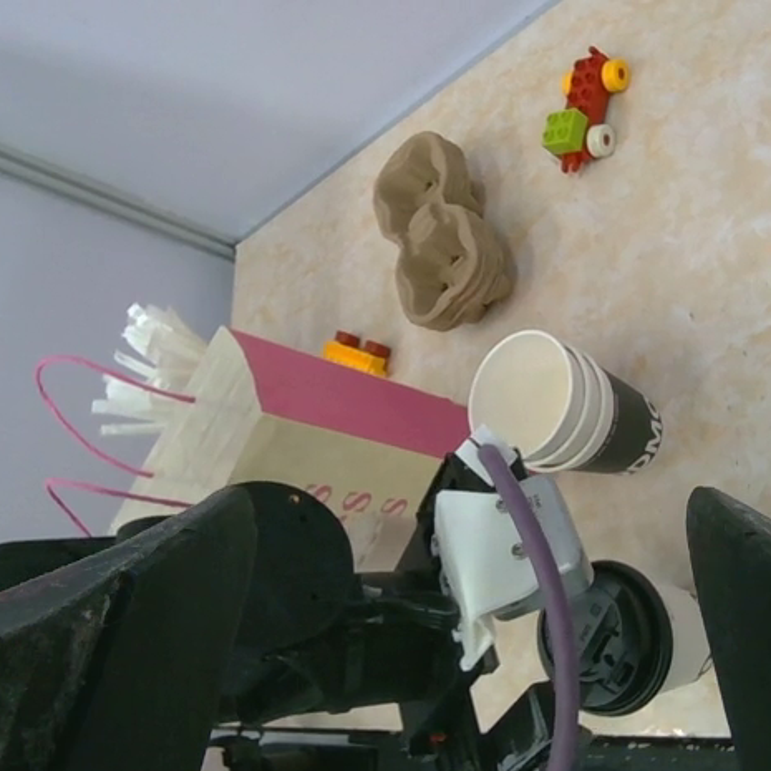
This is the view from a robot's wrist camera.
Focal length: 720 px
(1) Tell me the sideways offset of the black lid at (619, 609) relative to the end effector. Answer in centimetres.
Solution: 7.9 to the right
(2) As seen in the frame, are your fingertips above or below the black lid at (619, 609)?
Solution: above
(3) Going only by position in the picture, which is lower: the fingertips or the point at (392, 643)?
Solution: the point at (392, 643)
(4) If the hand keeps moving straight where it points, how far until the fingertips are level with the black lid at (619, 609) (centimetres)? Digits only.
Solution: 9.5
